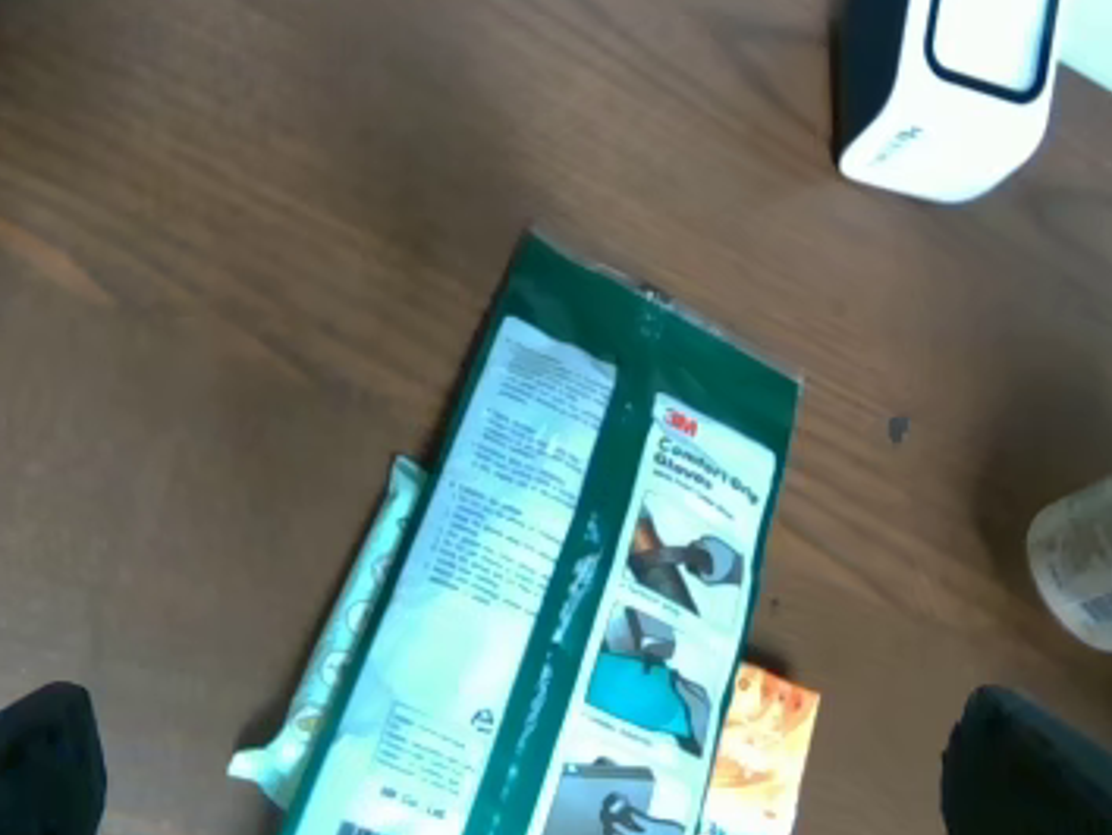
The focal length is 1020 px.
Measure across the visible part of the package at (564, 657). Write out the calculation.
Actual size ≈ 13.0 cm
Edge pixels: (391, 588), (721, 720)
Size in pixels = √((721 − 391)² + (720 − 588)²) = 355 px
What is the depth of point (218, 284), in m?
0.387
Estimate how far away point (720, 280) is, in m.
0.470
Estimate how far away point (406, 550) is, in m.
0.356
